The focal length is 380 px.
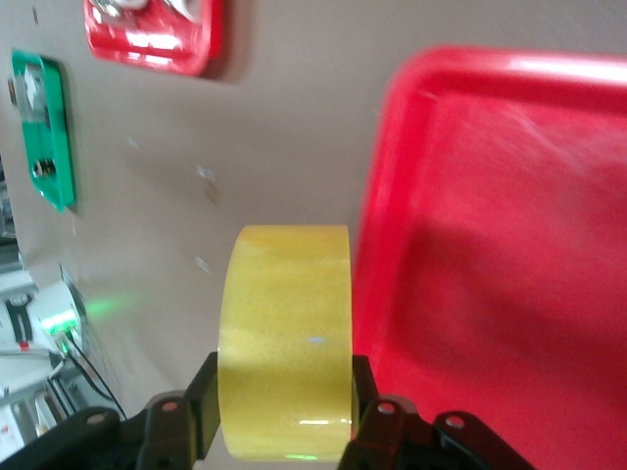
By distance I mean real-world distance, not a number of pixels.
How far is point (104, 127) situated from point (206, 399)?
0.685 m

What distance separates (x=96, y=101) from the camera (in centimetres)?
66.8

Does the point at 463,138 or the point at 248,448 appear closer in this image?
the point at 248,448

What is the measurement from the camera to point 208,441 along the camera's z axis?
129mm

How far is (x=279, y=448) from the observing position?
0.133 m

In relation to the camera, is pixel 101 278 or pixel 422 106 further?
pixel 101 278

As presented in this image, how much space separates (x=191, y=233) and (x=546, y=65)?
456 mm

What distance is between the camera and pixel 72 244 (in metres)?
0.972

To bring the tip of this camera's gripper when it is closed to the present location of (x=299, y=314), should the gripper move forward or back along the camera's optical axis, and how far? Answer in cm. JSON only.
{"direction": "back", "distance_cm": 3.0}

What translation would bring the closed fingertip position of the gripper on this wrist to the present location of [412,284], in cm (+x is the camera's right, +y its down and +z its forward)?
(8.8, -2.2, 13.7)

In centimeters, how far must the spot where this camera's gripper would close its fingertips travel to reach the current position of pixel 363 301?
15.1

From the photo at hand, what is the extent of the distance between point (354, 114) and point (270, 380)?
0.237 m

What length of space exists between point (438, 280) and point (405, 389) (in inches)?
4.32

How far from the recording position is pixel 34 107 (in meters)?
0.818

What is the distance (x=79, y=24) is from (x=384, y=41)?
2.075ft

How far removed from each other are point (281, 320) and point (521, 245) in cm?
18.0

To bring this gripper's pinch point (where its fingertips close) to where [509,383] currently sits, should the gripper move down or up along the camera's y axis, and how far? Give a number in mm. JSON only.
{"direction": "down", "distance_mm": 43}

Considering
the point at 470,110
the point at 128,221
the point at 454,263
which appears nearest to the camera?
the point at 470,110

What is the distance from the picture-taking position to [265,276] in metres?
0.145

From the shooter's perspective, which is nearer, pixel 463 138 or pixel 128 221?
pixel 463 138

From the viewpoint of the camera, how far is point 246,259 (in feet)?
0.506

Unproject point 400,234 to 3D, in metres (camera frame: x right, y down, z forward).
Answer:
(0.065, -0.002, 0.295)

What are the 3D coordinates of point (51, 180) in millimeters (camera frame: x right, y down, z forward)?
(-671, -142, 953)

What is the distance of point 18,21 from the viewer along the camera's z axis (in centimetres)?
88.3

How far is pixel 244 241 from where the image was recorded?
0.165 metres

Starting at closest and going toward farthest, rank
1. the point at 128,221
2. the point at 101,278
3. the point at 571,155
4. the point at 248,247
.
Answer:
1. the point at 248,247
2. the point at 571,155
3. the point at 128,221
4. the point at 101,278

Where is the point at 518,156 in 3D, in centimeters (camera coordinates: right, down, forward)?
(12.4, -4.9, 23.0)
